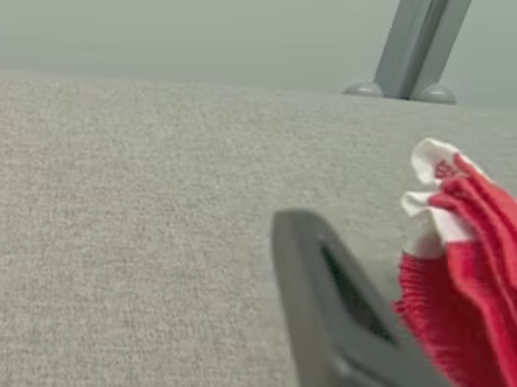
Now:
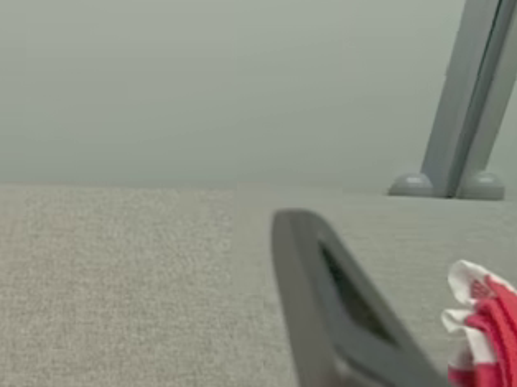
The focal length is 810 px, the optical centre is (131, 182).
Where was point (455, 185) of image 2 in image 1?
[409, 90]
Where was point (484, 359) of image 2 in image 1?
[454, 238]
